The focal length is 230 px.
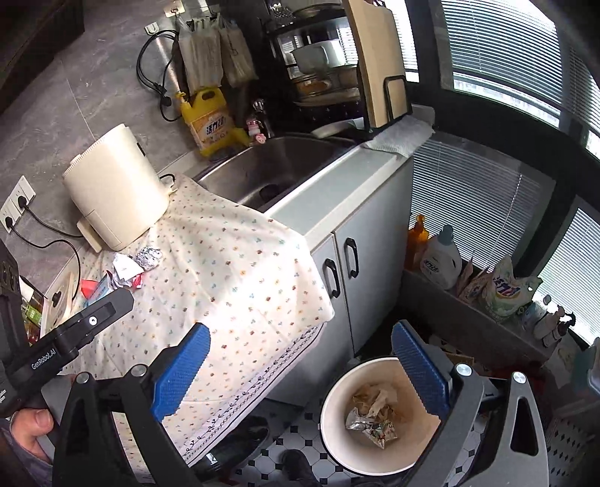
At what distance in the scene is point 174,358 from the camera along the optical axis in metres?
0.075

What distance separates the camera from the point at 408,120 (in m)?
0.482

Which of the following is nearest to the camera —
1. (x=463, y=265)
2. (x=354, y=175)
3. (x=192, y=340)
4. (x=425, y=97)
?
(x=192, y=340)

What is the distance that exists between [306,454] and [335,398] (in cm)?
73.6

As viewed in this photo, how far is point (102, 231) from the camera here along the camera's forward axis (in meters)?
0.387

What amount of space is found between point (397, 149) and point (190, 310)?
18.75 inches

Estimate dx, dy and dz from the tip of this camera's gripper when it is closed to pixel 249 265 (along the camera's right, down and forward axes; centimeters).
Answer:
(-6.6, -2.6, 16.9)

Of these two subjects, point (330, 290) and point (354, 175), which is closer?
point (354, 175)

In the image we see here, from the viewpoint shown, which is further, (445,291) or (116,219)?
(445,291)

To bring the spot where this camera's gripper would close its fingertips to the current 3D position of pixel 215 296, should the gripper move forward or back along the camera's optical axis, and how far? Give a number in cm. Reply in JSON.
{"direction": "forward", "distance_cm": 15.1}

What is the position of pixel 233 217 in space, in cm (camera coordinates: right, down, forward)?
(-11.2, -6.6, 37.3)

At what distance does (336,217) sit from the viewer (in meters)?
0.352

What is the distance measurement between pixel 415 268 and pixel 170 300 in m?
0.837

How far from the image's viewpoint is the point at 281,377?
46.9 centimetres

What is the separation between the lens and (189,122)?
0.548 meters

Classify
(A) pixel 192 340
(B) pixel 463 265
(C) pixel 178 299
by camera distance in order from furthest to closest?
(B) pixel 463 265
(C) pixel 178 299
(A) pixel 192 340

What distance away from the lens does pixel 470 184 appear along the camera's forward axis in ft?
1.758

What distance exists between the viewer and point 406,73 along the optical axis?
0.419 m

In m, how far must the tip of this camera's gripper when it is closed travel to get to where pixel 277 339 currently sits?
0.257

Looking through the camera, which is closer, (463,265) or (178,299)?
(178,299)

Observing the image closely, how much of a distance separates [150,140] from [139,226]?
325 millimetres

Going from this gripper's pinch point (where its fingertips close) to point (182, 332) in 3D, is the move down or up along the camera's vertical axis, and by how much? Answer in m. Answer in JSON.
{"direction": "down", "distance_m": 0.061}

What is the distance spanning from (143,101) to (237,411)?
87.3cm

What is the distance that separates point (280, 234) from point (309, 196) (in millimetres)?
102

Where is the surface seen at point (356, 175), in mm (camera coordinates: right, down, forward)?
(103, -147, 387)

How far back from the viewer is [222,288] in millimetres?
286

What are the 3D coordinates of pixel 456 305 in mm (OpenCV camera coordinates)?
(607, 189, 730)
